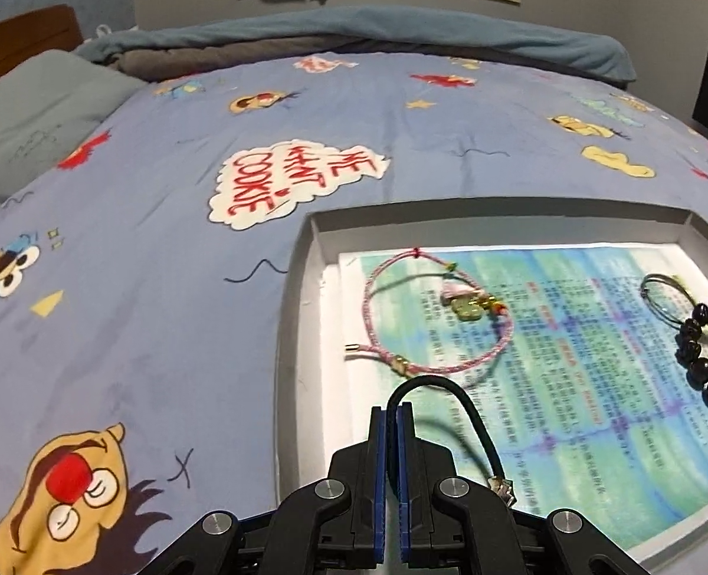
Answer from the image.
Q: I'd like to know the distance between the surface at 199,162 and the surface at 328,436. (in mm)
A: 319 millimetres
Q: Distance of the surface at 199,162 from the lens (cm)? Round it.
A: 34 centimetres
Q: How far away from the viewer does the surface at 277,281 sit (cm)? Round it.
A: 20 centimetres
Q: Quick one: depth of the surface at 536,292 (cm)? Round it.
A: 18 centimetres
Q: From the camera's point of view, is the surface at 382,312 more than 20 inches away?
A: No
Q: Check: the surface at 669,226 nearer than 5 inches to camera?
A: No
